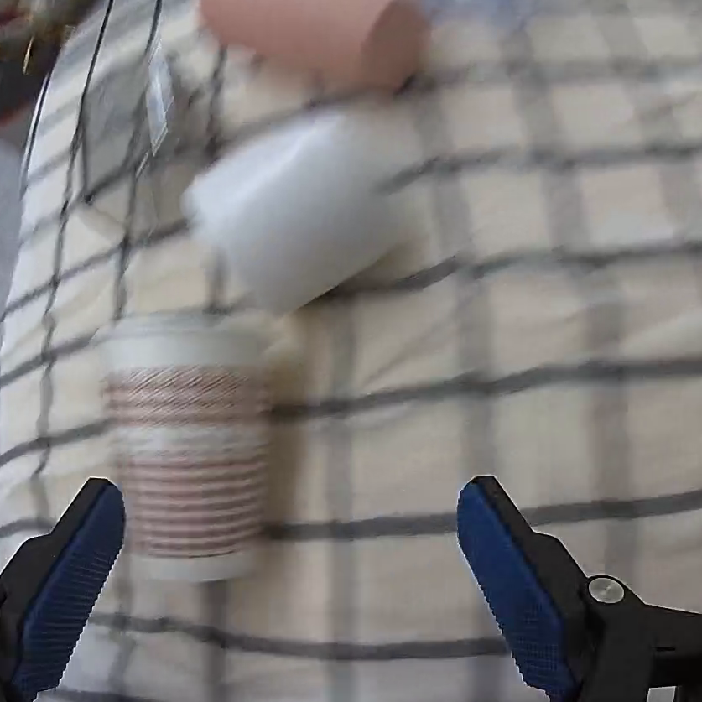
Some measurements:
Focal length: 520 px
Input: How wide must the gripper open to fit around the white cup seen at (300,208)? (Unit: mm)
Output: About 65 mm.
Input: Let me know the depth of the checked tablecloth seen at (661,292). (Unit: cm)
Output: About 16.2 cm.
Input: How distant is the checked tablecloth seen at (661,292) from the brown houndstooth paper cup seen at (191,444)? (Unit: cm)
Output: About 18.4 cm.
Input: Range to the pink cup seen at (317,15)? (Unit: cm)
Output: About 20.0 cm.
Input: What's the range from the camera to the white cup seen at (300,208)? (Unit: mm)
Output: About 168 mm.
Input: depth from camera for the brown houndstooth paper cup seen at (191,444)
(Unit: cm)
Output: About 16.4 cm.
